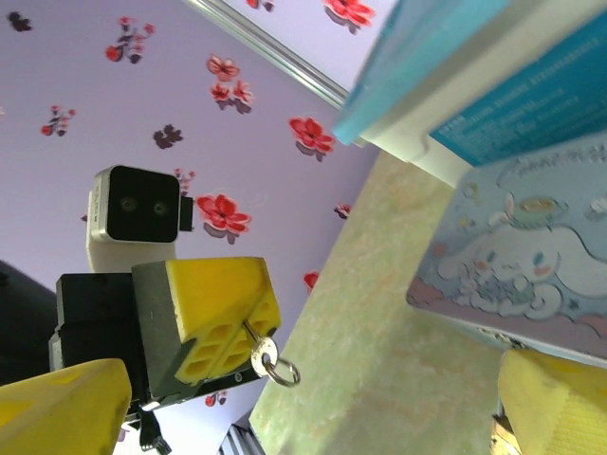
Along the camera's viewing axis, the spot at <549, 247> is 0.201 m out.
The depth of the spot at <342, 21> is 0.698 m.
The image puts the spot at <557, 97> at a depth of 0.248 m.
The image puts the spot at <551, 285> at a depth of 0.188 m.
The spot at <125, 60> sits 0.743 m from the camera.
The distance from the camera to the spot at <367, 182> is 0.776 m.
